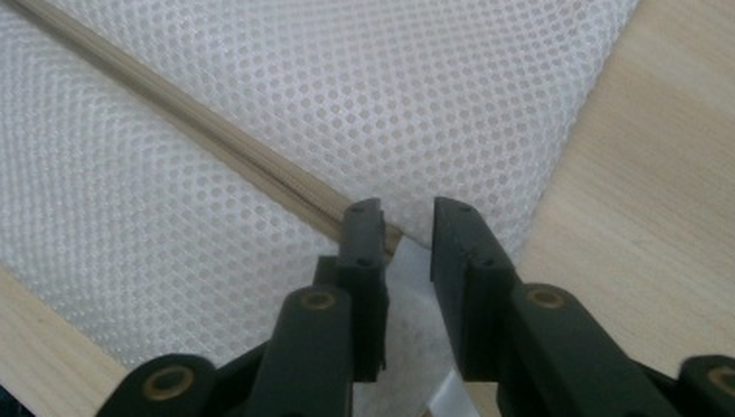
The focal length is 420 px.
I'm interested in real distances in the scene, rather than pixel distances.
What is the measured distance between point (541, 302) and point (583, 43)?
0.098 metres

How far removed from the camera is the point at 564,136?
0.413 ft

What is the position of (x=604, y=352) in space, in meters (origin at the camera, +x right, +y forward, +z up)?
(0.031, 0.055, -0.019)

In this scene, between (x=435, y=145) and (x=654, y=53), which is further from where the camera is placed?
(x=654, y=53)

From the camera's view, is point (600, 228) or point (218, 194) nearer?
point (218, 194)

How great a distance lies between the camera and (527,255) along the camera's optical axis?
0.407 feet

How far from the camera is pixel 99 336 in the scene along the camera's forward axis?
0.340 ft

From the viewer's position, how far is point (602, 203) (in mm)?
127

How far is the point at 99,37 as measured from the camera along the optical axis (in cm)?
12.3

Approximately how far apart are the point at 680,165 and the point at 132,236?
15.6 cm

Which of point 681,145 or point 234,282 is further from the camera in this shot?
point 681,145

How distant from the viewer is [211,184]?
0.101 metres

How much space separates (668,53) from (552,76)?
1.67 inches

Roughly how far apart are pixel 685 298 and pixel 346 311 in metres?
0.112

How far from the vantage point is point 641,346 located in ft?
0.395

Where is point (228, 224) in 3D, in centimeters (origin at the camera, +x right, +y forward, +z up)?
(-3.3, 10.0, -0.4)

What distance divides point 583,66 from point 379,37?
63 millimetres

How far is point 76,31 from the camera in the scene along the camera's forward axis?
0.411 ft

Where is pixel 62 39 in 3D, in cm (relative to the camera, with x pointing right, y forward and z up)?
(-9.2, 12.5, 5.1)

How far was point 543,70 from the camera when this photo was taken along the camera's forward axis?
0.114m

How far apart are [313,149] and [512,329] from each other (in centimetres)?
6.5
